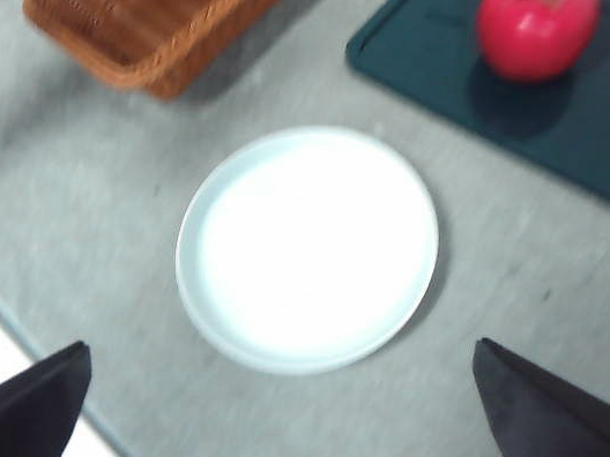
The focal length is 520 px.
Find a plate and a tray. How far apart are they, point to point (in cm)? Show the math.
Plate: pixel (307, 247), depth: about 37.8 cm
Tray: pixel (596, 118), depth: about 36.8 cm
Gap in the image plane: about 22.2 cm
Depth gap = 37.8 - 36.8 = 1.0 cm
Straight-line distance = sqrt(gap in the image plane^2 + depth gap^2) = sqrt(22.2^2 + 1.0^2) = 22.2 cm
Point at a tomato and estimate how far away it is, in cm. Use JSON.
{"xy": [537, 23], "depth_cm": 34.3}
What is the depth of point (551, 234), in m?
0.345
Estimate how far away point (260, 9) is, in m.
0.480
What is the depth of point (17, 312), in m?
0.416
